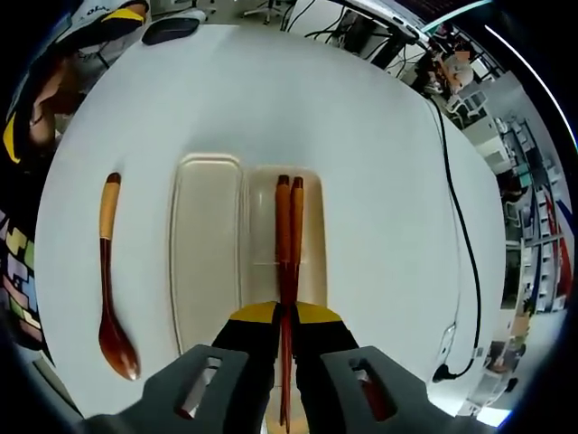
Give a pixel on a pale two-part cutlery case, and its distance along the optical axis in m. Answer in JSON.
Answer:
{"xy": [208, 262], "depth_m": 0.122}

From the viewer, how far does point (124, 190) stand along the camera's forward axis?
0.113 m

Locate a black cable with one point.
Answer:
(463,226)

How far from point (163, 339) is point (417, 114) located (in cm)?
44.5

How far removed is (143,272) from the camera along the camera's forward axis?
108mm

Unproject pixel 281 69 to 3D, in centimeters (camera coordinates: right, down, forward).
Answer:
(-0.7, -17.7, 17.7)

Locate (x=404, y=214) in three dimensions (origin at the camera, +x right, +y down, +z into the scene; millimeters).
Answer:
(126, -3, 177)

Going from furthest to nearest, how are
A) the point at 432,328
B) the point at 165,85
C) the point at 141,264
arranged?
the point at 432,328 > the point at 165,85 > the point at 141,264

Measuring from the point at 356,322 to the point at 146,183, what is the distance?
210 millimetres

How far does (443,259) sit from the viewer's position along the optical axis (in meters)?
0.187

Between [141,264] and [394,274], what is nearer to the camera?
[141,264]

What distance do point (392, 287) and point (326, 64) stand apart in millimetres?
290

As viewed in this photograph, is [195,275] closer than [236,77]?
Yes

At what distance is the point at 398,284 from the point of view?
15.9 centimetres

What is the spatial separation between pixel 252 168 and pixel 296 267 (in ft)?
0.265

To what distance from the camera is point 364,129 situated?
0.186 m

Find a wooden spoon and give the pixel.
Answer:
(106, 273)

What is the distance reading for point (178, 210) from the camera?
0.123 meters

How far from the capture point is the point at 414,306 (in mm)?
161

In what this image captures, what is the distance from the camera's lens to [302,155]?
15.7cm
